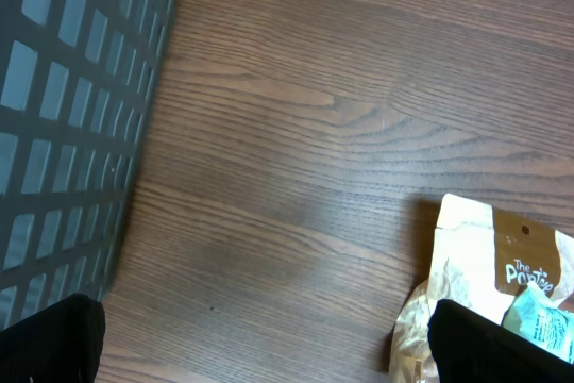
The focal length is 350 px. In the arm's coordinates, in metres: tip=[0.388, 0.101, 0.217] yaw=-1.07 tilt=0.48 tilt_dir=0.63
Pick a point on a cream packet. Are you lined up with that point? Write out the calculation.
Cream packet: at (499, 250)
Going straight down, the gripper lands at: (278, 233)
Offset right in the picture ~ 0.167 m
Offset up in the picture ~ -0.006 m
Picture right, in the arm's axes = (cos(yaw), sin(yaw)) = (cos(-1.07), sin(-1.07)) = (0.480, -0.877)
Picture up, in the arm's axes = (-sin(yaw), cos(yaw)) = (0.877, 0.480)
Move = offset right * picture right + offset up * picture up = 0.167 * (0.480, -0.877) + (-0.006) * (0.877, 0.480) = (0.075, -0.149) m
Target = tip + move = (0.388, 0.101) + (0.075, -0.149) = (0.463, -0.048) m
Distance to move = sqrt(0.075**2 + (-0.149)**2) = 0.167 m
Lined up (within 0.02 m)? 0.167 >= 0.02, so no
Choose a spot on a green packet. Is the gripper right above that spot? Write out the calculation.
Green packet: at (543, 323)
Going straight down, the gripper lands at: (278, 233)
Offset right in the picture ~ 0.185 m
Offset up in the picture ~ -0.053 m
Picture right, in the arm's axes = (cos(yaw), sin(yaw)) = (cos(-1.07), sin(-1.07)) = (0.480, -0.877)
Picture up, in the arm's axes = (-sin(yaw), cos(yaw)) = (0.877, 0.480)
Move = offset right * picture right + offset up * picture up = 0.185 * (0.480, -0.877) + (-0.053) * (0.877, 0.480) = (0.042, -0.188) m
Target = tip + move = (0.388, 0.101) + (0.042, -0.188) = (0.430, -0.087) m
Distance to move = sqrt(0.042**2 + (-0.188)**2) = 0.193 m
Lined up (within 0.02 m)? 0.193 >= 0.02, so no
